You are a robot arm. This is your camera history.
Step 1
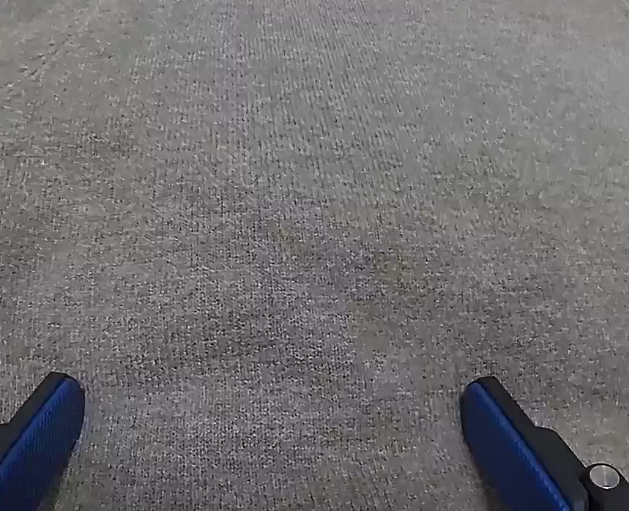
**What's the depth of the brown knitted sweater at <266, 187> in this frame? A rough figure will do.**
about 0.12m

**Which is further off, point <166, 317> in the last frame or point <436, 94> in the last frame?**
point <436, 94> in the last frame

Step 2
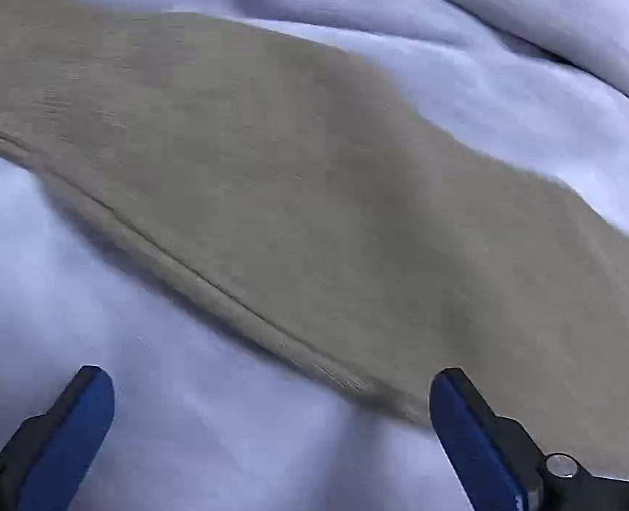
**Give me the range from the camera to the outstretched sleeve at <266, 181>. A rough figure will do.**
about 0.14m

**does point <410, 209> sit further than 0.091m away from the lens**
yes

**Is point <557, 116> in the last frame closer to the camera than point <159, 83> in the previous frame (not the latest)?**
no

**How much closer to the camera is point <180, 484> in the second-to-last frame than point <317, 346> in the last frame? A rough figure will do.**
0.05m

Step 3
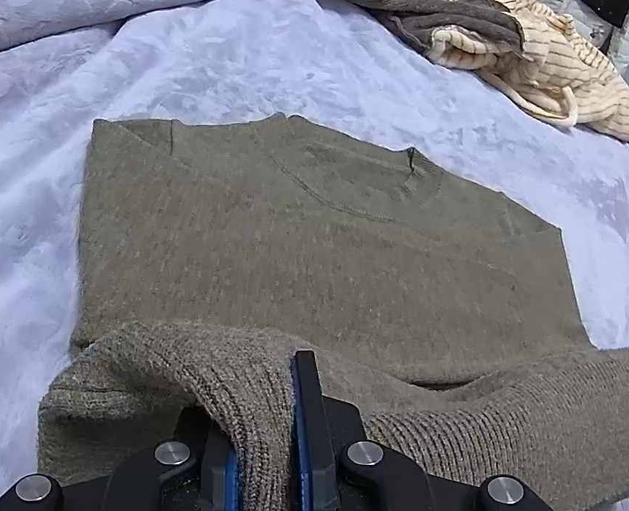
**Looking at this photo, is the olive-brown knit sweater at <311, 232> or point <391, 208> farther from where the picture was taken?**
point <391, 208>

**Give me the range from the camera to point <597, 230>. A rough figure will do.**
about 0.50m

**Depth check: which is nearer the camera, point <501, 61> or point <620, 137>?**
point <501, 61>

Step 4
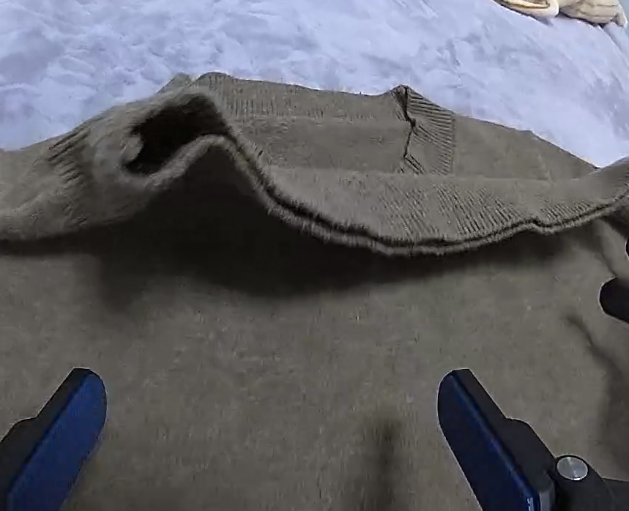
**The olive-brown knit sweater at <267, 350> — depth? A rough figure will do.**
about 0.16m

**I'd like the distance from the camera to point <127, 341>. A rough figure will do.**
about 0.14m

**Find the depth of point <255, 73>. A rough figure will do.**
about 0.22m

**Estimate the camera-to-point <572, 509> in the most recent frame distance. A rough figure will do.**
about 0.06m

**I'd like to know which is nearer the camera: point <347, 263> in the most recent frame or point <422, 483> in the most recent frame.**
point <422, 483> in the most recent frame

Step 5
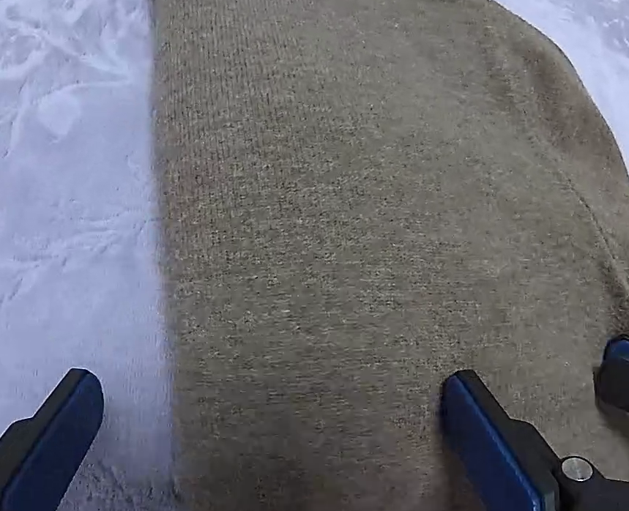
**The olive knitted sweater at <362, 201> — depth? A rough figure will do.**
about 0.13m

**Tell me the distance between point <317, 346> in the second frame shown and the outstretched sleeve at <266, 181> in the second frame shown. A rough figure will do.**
about 0.05m

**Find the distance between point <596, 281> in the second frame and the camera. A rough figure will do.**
about 0.19m

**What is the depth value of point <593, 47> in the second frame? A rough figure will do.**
about 0.27m

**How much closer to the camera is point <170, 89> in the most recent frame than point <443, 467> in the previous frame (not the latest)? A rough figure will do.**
0.02m

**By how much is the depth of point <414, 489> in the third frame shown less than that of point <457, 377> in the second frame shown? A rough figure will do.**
0.03m

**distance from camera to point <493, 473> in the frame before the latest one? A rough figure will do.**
about 0.08m

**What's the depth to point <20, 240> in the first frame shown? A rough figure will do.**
about 0.11m

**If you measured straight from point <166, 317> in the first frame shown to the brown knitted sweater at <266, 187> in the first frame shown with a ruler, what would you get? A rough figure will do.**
about 0.05m

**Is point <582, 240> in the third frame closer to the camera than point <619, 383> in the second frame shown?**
no

